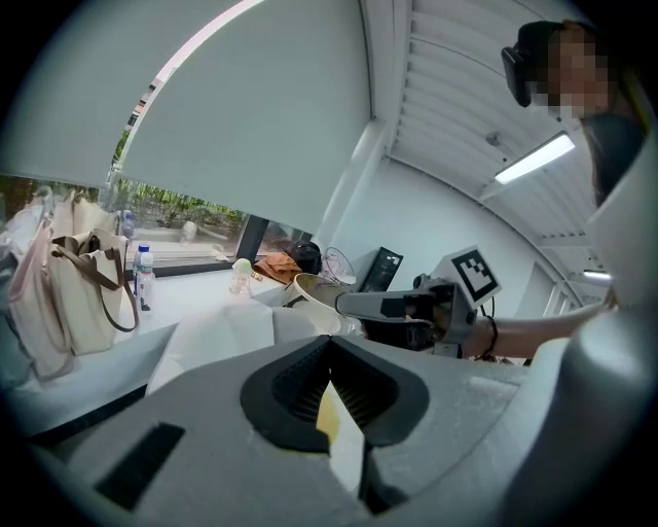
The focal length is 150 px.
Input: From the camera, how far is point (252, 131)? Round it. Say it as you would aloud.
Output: Twenty-one inches.
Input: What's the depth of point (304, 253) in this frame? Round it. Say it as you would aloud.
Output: Sixty inches.
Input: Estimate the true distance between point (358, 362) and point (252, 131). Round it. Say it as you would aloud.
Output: Thirty-four inches.
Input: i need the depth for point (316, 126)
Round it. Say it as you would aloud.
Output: Thirty-five inches.
